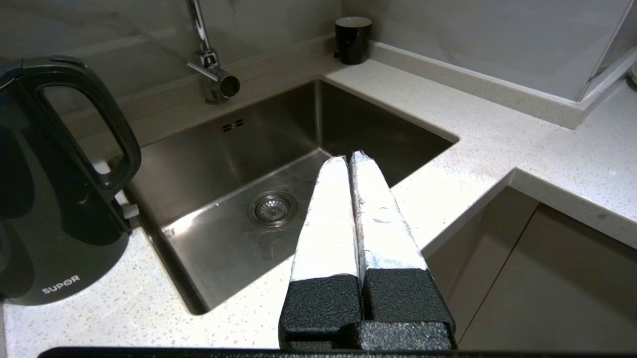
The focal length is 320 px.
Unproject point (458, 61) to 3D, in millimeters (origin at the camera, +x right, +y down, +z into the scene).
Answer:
(303, -265, 698)

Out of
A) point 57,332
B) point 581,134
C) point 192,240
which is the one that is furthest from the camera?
point 192,240

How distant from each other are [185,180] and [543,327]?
797mm

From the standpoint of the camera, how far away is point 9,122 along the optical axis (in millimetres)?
273

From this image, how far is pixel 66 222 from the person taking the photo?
0.33 m

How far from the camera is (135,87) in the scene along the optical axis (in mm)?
645

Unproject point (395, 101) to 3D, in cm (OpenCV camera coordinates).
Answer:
(16.1, -17.1, 67.9)

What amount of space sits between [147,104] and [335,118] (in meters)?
0.43

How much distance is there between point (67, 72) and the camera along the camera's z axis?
0.29m

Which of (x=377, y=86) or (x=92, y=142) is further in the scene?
(x=377, y=86)

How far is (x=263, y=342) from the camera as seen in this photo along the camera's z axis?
0.31 metres

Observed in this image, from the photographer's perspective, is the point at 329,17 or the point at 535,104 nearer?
the point at 535,104

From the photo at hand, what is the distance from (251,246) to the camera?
27.23 inches

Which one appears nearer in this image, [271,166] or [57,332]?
[57,332]

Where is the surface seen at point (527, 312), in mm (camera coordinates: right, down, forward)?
(421, 262, 645)

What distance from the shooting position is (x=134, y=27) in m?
0.59

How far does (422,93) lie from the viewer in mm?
705

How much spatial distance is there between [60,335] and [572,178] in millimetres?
687

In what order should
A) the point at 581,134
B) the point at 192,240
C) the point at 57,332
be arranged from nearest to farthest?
1. the point at 57,332
2. the point at 581,134
3. the point at 192,240

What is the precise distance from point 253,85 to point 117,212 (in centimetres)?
46.8

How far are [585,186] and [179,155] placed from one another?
2.330ft

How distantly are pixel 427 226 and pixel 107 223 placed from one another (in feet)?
1.30

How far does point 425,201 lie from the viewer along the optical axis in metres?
0.46
